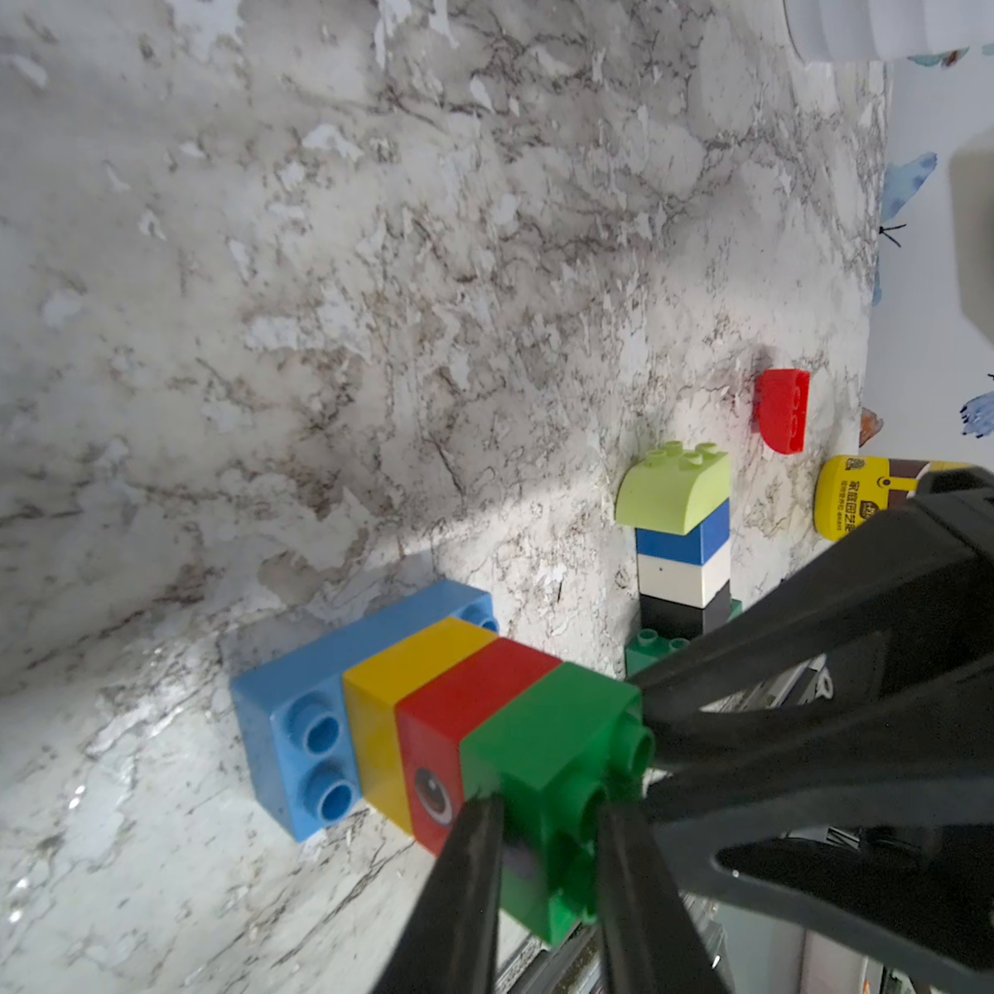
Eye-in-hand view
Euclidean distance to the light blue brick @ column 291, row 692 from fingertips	5.8 centimetres.
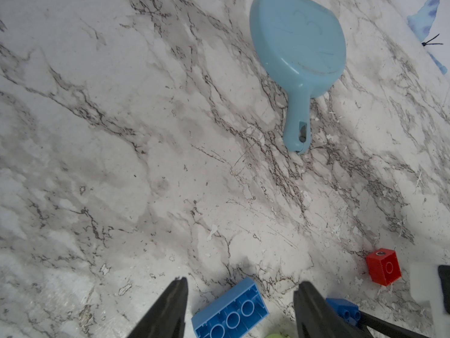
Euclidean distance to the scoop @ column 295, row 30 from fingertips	27.1 centimetres.
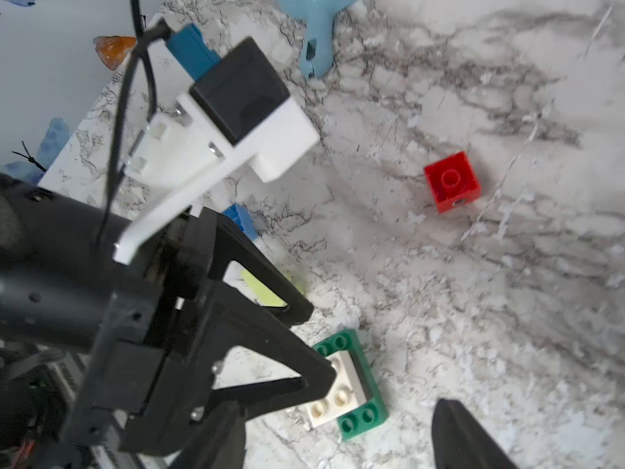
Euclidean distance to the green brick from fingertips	15.5 centimetres.
